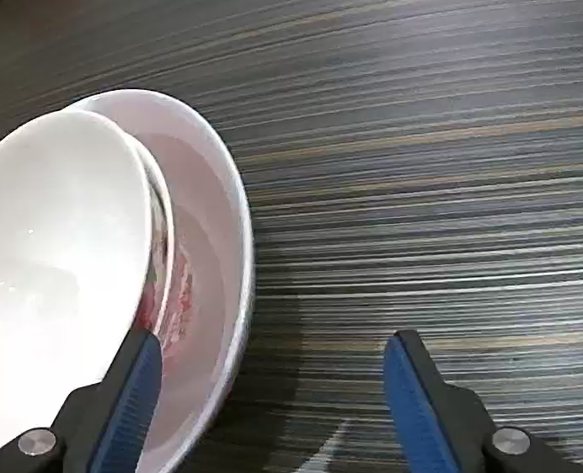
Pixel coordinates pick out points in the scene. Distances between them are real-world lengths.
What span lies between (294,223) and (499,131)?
85mm

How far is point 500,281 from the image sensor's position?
0.522ft

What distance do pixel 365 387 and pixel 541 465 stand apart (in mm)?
96

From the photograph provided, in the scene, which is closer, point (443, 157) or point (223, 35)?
point (443, 157)

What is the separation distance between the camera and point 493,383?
0.149 meters

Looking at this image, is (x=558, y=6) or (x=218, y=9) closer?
(x=558, y=6)

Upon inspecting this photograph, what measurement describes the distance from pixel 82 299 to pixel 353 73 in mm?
145

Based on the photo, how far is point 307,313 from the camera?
0.596ft

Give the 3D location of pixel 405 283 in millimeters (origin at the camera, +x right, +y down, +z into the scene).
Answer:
(38, 16, 172)

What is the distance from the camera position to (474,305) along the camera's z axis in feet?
0.524

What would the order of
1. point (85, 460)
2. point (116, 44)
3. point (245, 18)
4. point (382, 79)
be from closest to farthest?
point (85, 460) < point (382, 79) < point (245, 18) < point (116, 44)

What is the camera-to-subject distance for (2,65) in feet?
1.159

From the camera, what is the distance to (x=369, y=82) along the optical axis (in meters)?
0.207

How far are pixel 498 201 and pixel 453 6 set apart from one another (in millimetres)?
96

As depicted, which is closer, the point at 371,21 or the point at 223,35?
the point at 371,21

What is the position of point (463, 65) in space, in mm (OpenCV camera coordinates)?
(70, -68, 192)

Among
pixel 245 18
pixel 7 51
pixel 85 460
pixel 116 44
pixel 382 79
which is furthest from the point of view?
pixel 7 51

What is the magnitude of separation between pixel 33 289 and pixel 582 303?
205 millimetres

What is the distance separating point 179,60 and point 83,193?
108 millimetres

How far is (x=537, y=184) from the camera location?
0.165m

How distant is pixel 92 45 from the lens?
0.994ft

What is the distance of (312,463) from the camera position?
0.161m

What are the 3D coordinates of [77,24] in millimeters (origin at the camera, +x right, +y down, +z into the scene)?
(-152, -150, 324)
